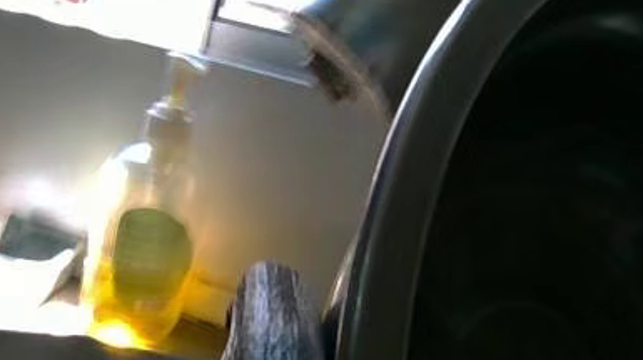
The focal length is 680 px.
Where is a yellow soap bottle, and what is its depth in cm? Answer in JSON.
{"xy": [139, 259], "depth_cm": 42.8}
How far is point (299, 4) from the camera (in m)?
0.216
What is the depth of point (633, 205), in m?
0.151
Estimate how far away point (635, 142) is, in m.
0.146
